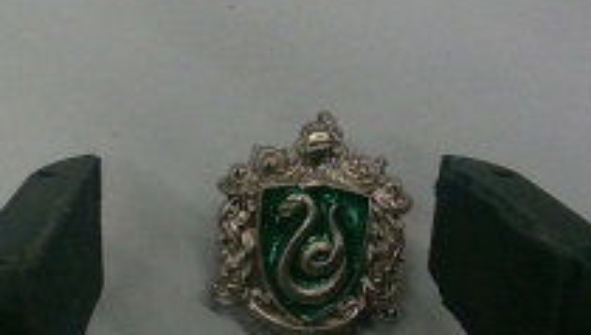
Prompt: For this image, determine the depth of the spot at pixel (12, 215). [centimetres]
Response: Maybe 7.1cm.

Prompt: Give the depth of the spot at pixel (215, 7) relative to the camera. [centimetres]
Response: I'd estimate 13.0cm.

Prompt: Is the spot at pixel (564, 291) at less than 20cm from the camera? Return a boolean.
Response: True

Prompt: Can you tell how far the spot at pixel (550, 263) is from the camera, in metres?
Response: It's 0.072m away.

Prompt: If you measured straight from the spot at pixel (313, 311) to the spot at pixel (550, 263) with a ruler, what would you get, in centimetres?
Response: Just about 4.4cm.

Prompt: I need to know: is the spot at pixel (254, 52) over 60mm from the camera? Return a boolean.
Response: True

